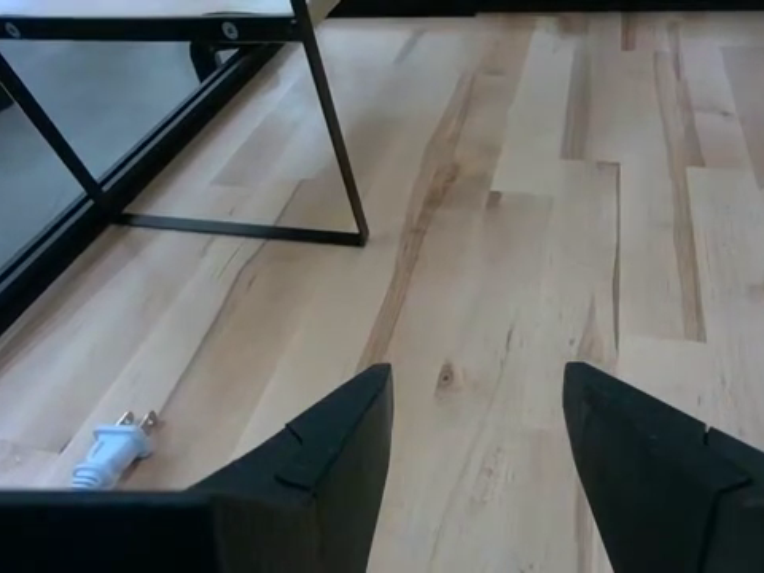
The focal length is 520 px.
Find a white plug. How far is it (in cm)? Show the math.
Position in the image: (123, 444)
Opposite edges: (95, 429), (128, 466)
Size in the image = sqrt((128 - 95)^2 + (466 - 429)^2) = 50 px
Real size: about 2.4 cm
Distance = focal length * real size / size in the image = 520 * 2.4 / 50 = 25.0 cm
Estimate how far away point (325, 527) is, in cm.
6.1
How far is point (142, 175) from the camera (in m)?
0.403
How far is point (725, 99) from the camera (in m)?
0.412
